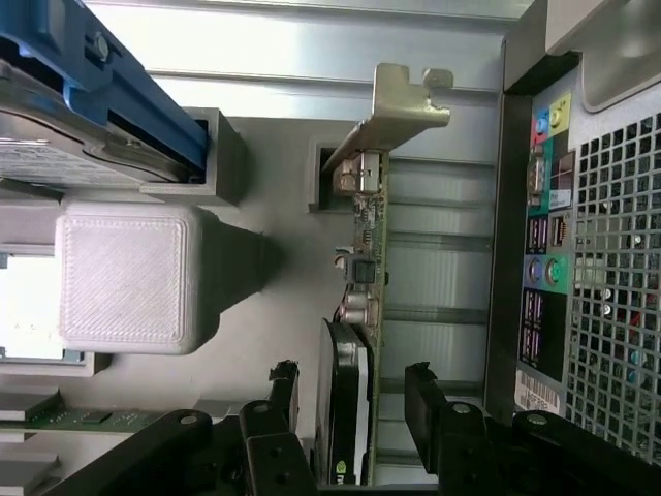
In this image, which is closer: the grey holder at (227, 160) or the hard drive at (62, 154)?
hard drive
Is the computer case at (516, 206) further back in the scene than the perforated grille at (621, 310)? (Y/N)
Y.
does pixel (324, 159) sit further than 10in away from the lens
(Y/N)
N.
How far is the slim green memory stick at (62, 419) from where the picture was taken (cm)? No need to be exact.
20
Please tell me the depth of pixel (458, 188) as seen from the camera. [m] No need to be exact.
0.22
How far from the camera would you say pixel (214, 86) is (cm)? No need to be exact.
22
